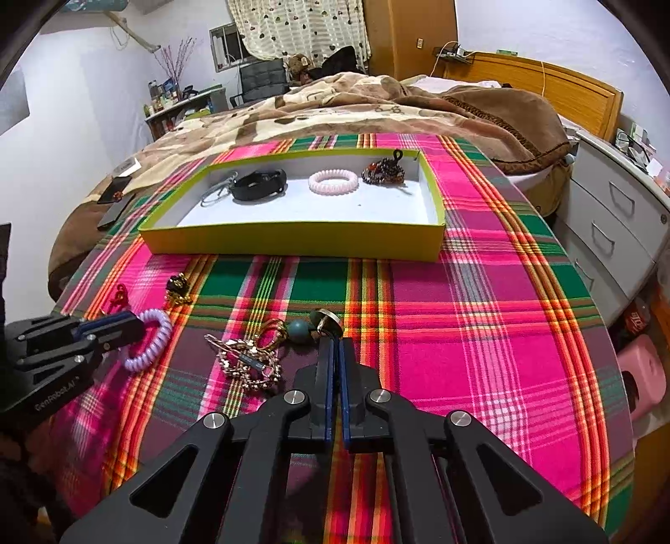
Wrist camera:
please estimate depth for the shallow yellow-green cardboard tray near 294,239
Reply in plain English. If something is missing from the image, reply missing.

Roughly 7 inches.

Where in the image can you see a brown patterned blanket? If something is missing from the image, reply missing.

355,104

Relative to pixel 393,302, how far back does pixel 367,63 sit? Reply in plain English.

The gap is 67 inches.

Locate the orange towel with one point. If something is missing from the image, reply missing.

missing

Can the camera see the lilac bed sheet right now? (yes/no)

no

